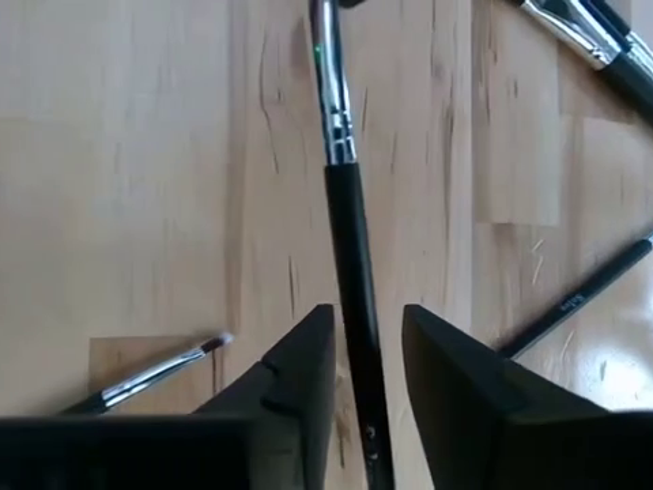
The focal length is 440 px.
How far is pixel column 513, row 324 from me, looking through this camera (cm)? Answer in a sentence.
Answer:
Pixel column 513, row 324 lies at roughly 17.4 cm from the camera.
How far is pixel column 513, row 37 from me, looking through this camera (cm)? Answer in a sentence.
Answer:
Pixel column 513, row 37 lies at roughly 18.3 cm from the camera.
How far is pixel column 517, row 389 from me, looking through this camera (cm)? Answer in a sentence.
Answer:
Pixel column 517, row 389 lies at roughly 6.5 cm from the camera.
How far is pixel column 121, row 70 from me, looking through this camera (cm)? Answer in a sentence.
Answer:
Pixel column 121, row 70 lies at roughly 13.7 cm from the camera.
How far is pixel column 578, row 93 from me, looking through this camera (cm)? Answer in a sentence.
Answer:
Pixel column 578, row 93 lies at roughly 19.2 cm from the camera.
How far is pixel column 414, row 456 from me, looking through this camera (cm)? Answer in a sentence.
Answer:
Pixel column 414, row 456 lies at roughly 15.9 cm from the camera.
